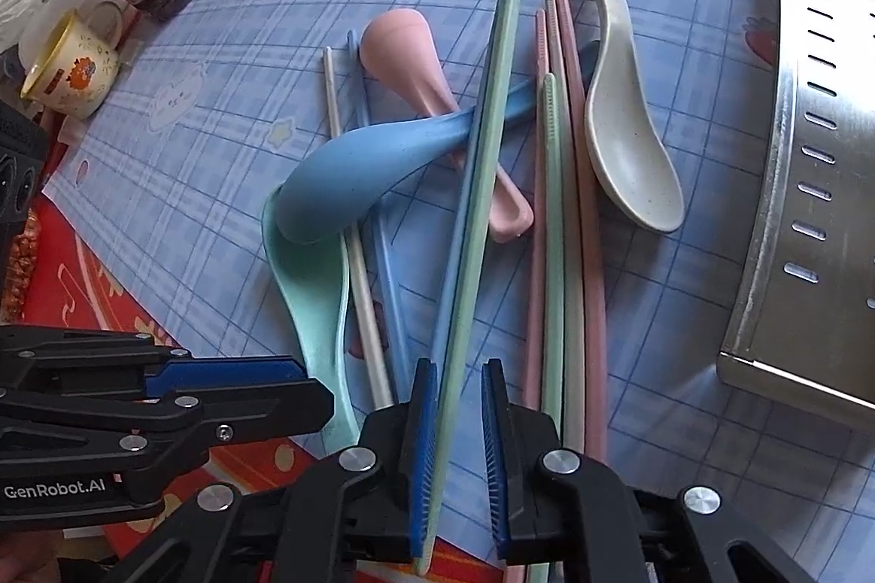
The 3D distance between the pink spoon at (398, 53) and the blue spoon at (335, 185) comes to 6.9 cm.
